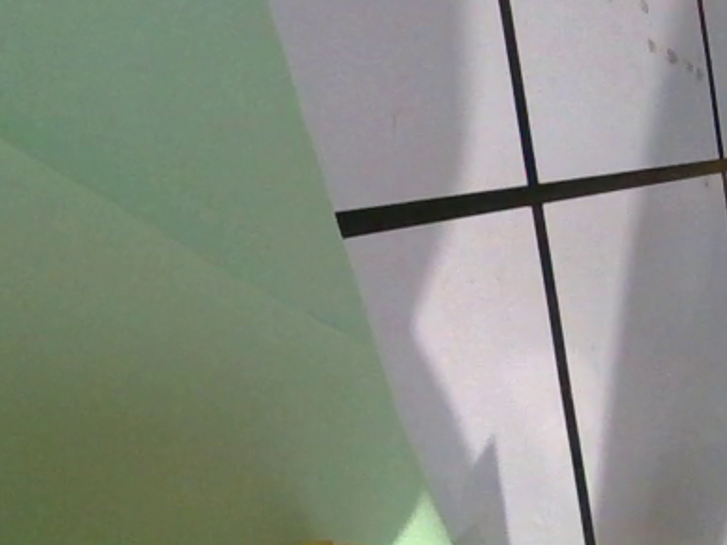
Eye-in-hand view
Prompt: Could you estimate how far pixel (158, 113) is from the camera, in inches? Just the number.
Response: 3.2

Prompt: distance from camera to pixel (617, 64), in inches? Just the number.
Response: 6.9

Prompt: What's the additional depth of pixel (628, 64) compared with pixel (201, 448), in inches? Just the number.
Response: 3.9

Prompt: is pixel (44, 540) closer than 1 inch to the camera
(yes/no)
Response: No.

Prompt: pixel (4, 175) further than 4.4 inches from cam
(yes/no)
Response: No.

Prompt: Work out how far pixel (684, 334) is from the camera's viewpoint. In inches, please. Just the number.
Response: 7.4

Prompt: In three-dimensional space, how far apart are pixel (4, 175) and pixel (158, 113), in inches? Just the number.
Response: 0.8

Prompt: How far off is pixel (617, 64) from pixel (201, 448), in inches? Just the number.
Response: 5.4

